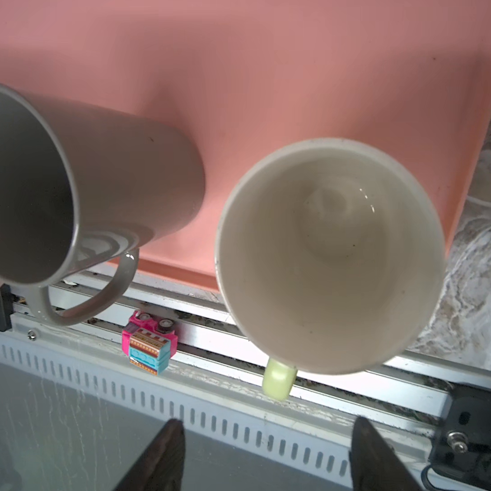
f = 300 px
offset from gripper axis to the cream-lined cup at 348,234: Right by 5.3 centimeters, up by 1.5 centimeters
the cream-lined cup at 348,234 approach depth from the jaw tips: 11.6 centimeters
